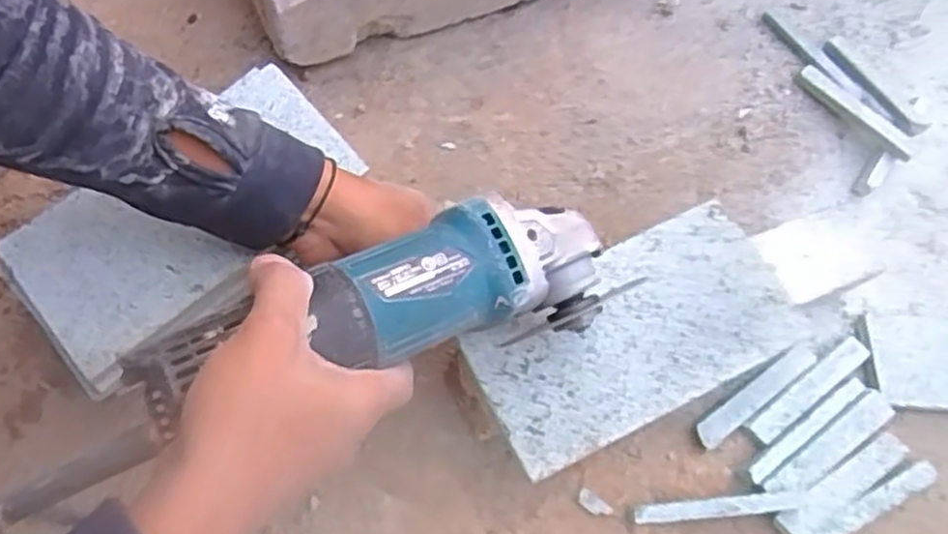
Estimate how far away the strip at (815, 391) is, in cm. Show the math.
Edge pixels: (755, 438), (862, 344)
True size: about 9.3 cm
Size in pixels = sqrt((862 - 755)^2 + (438 - 344)^2) = 142 px
Focal length: about 750 px
Depth = focal length * true size / size in pixels = 750 * 9.3 / 142 = 49.1 cm
